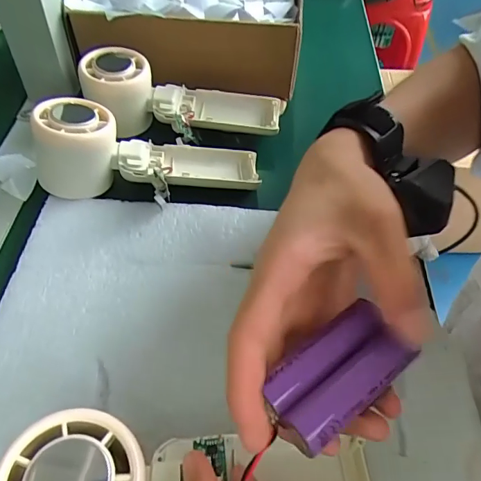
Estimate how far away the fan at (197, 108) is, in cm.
37.7
